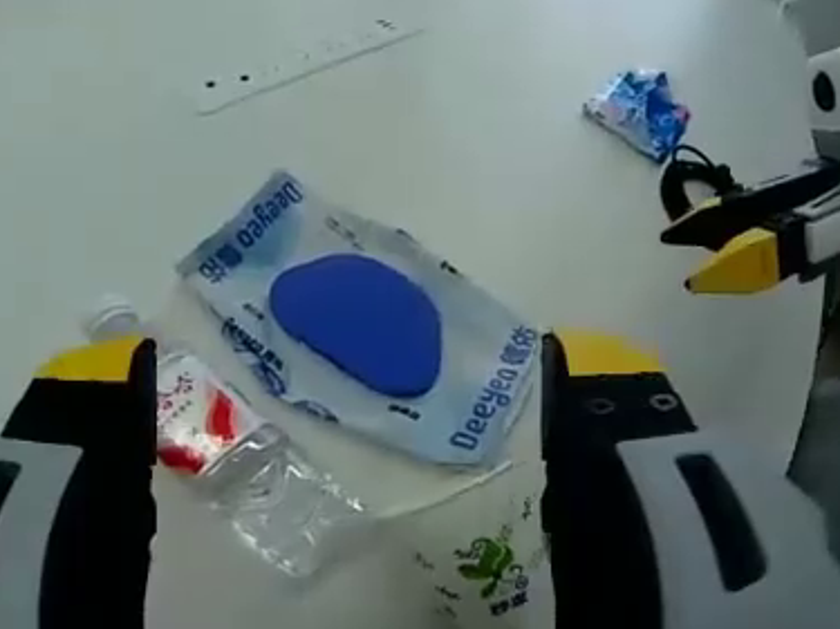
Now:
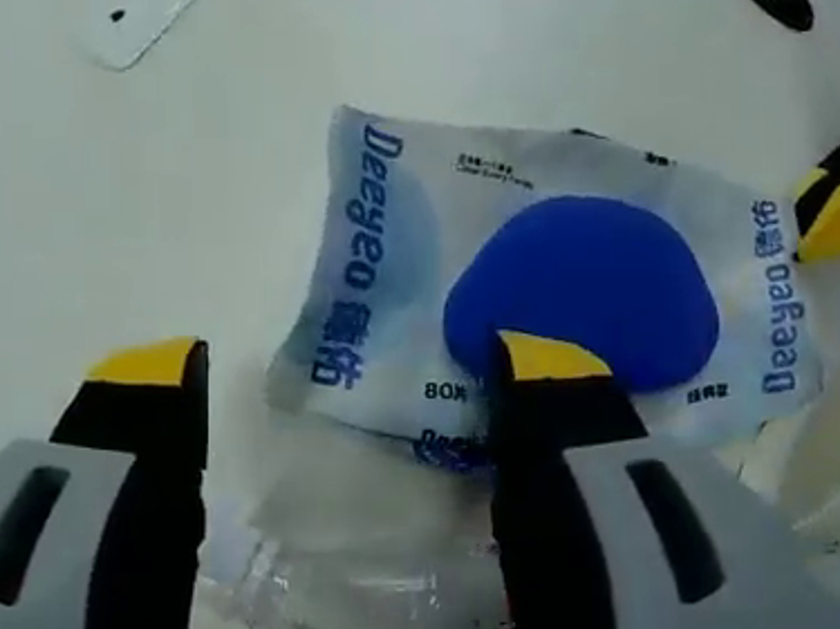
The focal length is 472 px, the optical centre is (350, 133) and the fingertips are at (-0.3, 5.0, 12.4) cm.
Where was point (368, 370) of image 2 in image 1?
[227, 280]
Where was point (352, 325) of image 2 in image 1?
[230, 258]
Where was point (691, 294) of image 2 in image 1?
[423, 351]
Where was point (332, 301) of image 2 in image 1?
[224, 242]
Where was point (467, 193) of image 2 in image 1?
[322, 236]
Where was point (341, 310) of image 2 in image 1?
[227, 248]
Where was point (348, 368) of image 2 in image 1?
[217, 275]
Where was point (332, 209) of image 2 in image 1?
[248, 204]
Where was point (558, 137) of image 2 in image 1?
[389, 231]
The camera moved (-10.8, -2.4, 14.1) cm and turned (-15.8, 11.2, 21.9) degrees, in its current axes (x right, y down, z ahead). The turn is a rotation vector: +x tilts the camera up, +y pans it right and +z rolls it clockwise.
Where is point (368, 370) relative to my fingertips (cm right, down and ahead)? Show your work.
In image 1: (227, 280)
Lens distortion: noticeable, but triangulation still works here
With the camera's turn undone = (227, 280) rotated by (15.8, -11.2, -21.9) degrees = (176, 205)
Disparity in x = 176 - 368 = -192 px
Pixels from centre = 176 - 350 = -174 px
Depth = (focal length * move right - pixels from centre * move ahead) / disparity = (472 * (-10.8) - (-174) * 14.1) / (-192) = (-5097.6 - (-2453.4)) / (-192) = -2644.2 / (-192) = 13.8 cm
Right of the camera ≈ 0.6 cm
Down from the camera ≈ 7.6 cm
From the fingertips = (right, down, depth) - fingertips = (0.6, 7.6, 13.8) - (-0.3, 5.0, 12.4) = (0.9, 2.6, 1.4) cm
Would the fingertips close on that exact spot? no
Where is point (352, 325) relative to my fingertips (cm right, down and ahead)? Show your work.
In image 1: (230, 258)
Lens distortion: small
With the camera's turn undone = (230, 258) rotated by (15.8, -11.2, -21.9) degrees = (169, 185)
Disparity in x = 169 - 352 = -183 px
Pixels from centre = 169 - 350 = -181 px
Depth = (focal length * move right - pixels from centre * move ahead) / disparity = (472 * (-10.8) - (-181) * 14.1) / (-183) = (-5097.6 - (-2552.1)) / (-183) = -2545.5 / (-183) = 13.9 cm
Right of the camera ≈ 0.1 cm
Down from the camera ≈ 6.0 cm
From the fingertips = (right, down, depth) - fingertips = (0.1, 6.0, 13.9) - (-0.3, 5.0, 12.4) = (0.4, 1.0, 1.5) cm
Would the fingertips close on that exact spot? maybe
